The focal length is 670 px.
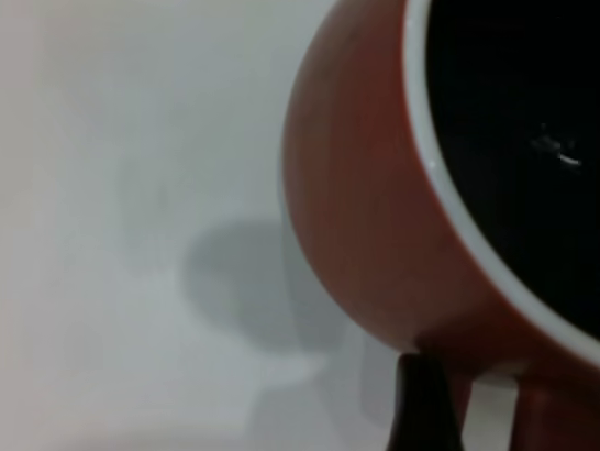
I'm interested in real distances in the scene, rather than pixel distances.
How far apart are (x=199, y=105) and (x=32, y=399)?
0.08 meters

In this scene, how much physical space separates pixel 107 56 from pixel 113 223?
42 millimetres

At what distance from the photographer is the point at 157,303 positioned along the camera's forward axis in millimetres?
168

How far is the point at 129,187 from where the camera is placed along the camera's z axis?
0.17 m

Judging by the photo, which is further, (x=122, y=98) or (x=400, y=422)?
(x=122, y=98)

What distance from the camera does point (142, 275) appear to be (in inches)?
6.58

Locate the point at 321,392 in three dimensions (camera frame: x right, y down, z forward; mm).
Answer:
(6, 43, 174)

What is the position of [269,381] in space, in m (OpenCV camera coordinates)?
(-0.008, 0.040, 0.172)

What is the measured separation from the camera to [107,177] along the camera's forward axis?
16.6 centimetres

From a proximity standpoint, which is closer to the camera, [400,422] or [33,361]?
[400,422]

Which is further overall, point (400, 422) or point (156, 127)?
point (156, 127)

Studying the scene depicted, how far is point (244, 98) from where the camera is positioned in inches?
6.80

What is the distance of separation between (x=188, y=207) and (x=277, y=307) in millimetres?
34

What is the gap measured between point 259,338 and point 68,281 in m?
0.05

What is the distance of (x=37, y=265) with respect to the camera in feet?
0.53

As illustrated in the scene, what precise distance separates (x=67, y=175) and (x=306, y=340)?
0.238 feet

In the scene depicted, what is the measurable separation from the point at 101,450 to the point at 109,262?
0.149ft

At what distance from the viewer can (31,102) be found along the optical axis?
0.16 meters

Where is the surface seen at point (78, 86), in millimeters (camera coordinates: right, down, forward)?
(-54, -34, 166)

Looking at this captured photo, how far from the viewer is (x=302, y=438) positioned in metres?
0.17

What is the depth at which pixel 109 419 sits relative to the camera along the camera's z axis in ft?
0.54
